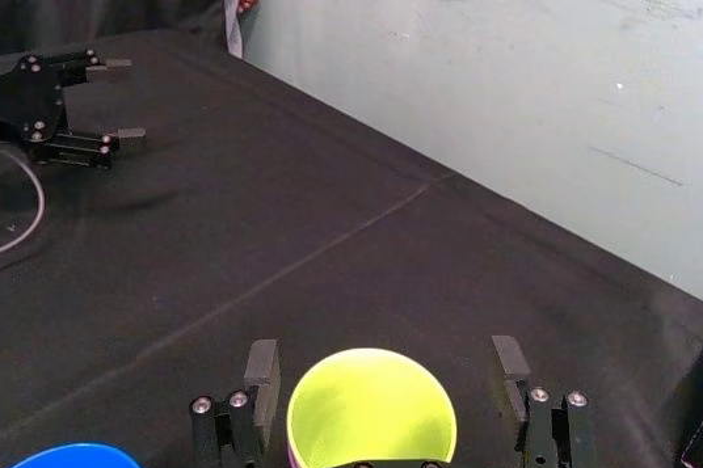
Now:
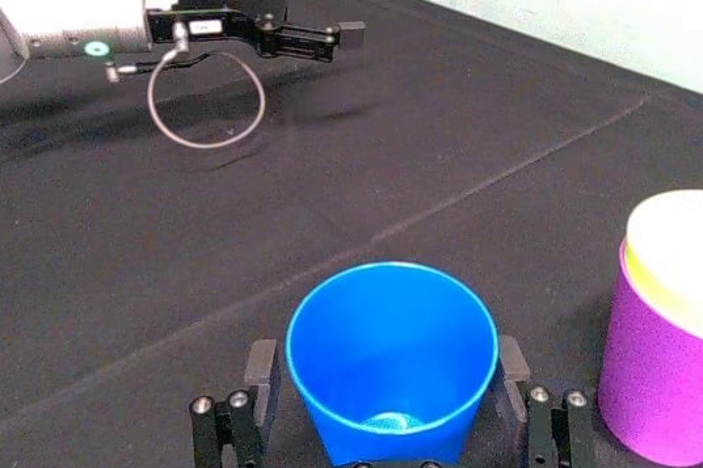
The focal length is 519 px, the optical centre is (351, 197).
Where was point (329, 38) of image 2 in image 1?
[105, 148]
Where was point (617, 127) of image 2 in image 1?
[394, 218]
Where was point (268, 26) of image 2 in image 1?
[36, 137]
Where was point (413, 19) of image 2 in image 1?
[236, 88]
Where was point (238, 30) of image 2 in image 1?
[7, 136]
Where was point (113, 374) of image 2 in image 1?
out of view
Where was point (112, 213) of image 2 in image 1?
out of view
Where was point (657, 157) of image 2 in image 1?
[421, 251]
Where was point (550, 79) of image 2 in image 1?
[348, 162]
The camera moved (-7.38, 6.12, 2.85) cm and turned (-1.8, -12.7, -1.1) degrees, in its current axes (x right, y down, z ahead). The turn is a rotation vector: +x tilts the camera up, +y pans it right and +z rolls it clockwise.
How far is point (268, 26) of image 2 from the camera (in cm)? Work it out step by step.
Match in image 1: (36, 137)
Lens distortion: small
Without the rotation = (36, 137) rotated by (1.8, 12.7, 1.1) degrees = (177, 123)
Parallax in y = 123 - 26 = 97 px
Pixels from centre = 123 - 197 = -74 px
Depth = (focal length * move down - pixels from centre * move ahead) / parallax = (519 * 6.12 - (-74) * 2.85) / 97 = (3176.28 - (-210.9)) / 97 = 3387.18 / 97 = 34.9 cm
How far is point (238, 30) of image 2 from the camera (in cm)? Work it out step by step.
Match in image 1: (7, 136)
Lens distortion: small
Without the rotation = (7, 136) rotated by (1.8, 12.7, 1.1) degrees = (154, 122)
Parallax in y = 122 - 30 = 92 px
Pixels from centre = 122 - 197 = -75 px
Depth = (focal length * move down - pixels from centre * move ahead) / parallax = (519 * 6.12 - (-75) * 2.85) / 92 = (3176.28 - (-213.75)) / 92 = 3390.03 / 92 = 36.8 cm
